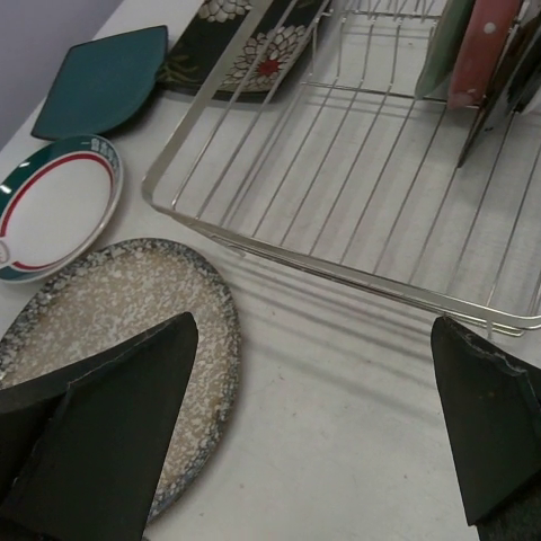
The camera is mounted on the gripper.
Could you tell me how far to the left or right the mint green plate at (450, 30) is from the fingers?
right by 3.3 inches
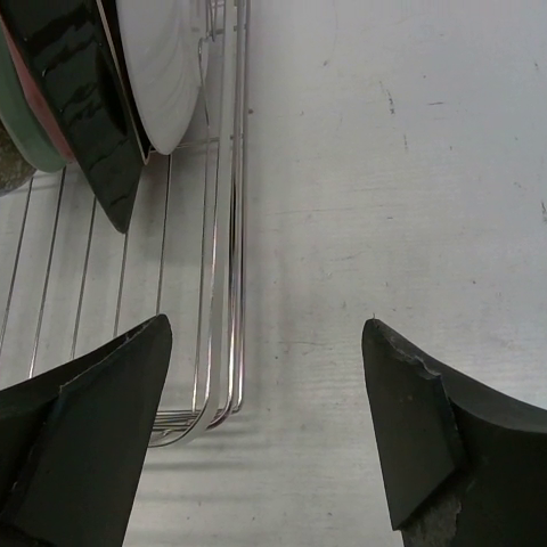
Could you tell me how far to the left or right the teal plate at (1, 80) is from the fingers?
left by 5.4 inches
